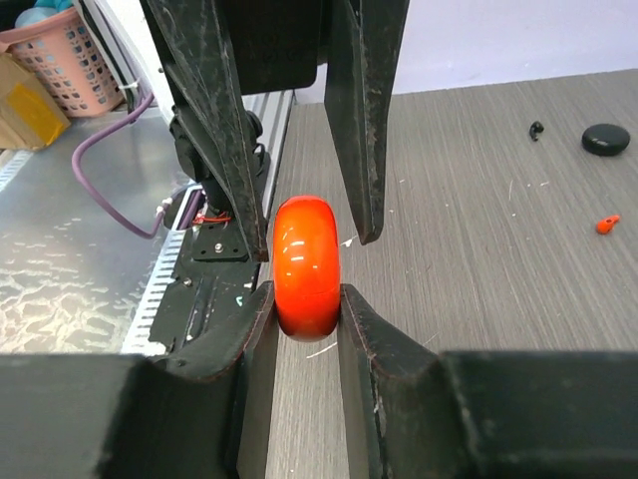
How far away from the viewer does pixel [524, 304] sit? About 363mm
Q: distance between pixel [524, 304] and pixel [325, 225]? About 319mm
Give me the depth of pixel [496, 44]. About 615mm
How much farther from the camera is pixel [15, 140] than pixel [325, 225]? About 567mm
